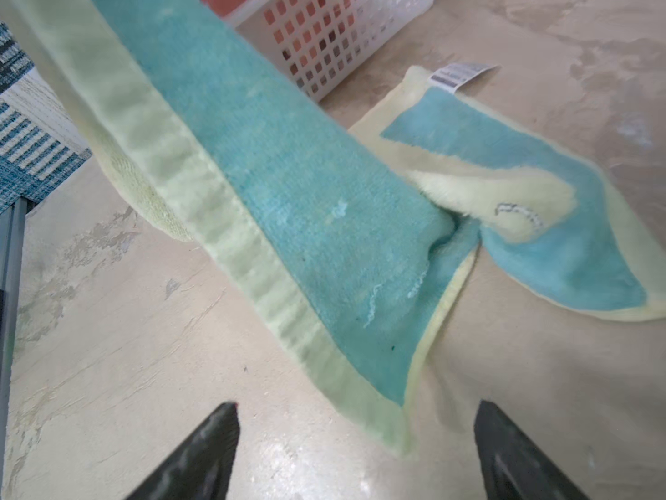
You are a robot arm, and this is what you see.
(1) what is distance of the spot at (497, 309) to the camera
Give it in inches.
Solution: 6.0 inches.
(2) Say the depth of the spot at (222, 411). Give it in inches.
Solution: 3.5 inches.
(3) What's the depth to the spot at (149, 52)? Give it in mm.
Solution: 86 millimetres.
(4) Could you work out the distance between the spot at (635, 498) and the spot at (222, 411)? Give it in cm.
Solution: 14.8 centimetres.
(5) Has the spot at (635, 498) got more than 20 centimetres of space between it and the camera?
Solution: Nope.
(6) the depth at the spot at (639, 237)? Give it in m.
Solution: 0.138 metres.
